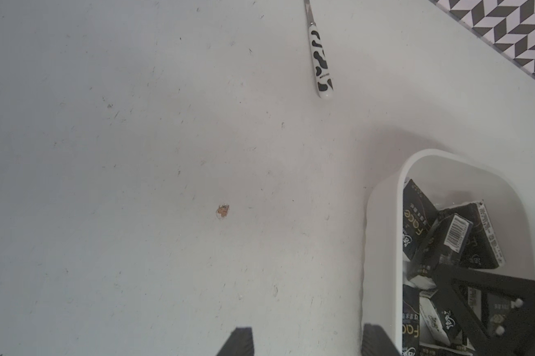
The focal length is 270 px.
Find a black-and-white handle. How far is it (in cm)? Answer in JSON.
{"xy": [316, 45], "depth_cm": 30.8}
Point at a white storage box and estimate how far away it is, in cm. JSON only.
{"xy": [452, 180], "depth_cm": 29.2}
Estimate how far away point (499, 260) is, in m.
0.273
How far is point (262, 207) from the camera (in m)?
0.247
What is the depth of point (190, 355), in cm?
20.3
